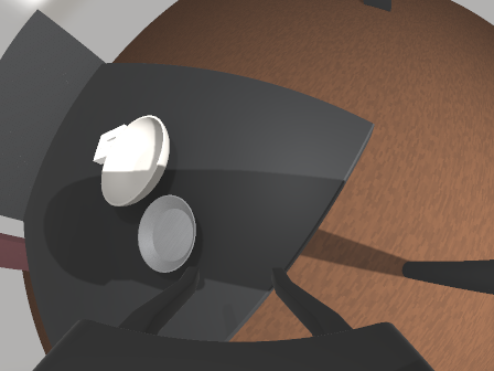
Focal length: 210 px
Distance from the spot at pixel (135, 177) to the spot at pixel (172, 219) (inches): 4.5 inches
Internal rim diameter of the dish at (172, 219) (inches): 3.5 inches
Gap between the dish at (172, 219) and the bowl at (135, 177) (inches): 0.5 inches
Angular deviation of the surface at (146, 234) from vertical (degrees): 39°
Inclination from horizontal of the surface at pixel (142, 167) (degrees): 0°
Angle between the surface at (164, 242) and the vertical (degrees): 90°
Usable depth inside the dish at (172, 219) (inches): 0.6 inches
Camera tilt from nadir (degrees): 27°
